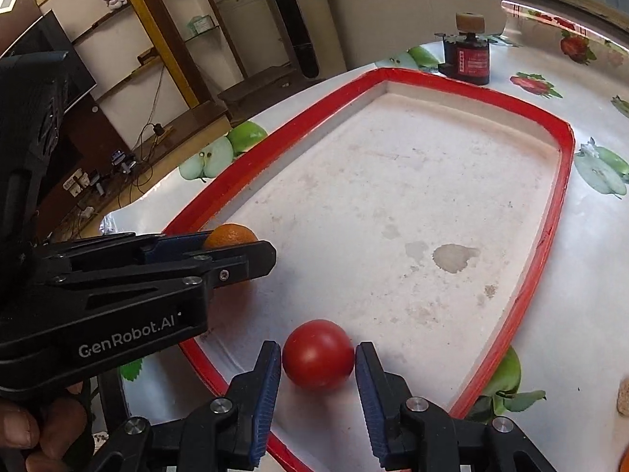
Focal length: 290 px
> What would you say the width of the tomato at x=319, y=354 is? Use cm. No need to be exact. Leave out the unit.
3
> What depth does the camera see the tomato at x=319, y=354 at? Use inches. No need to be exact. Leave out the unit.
4
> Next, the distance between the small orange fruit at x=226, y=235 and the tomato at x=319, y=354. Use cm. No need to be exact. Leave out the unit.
9
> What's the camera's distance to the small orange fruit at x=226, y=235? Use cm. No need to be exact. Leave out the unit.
16
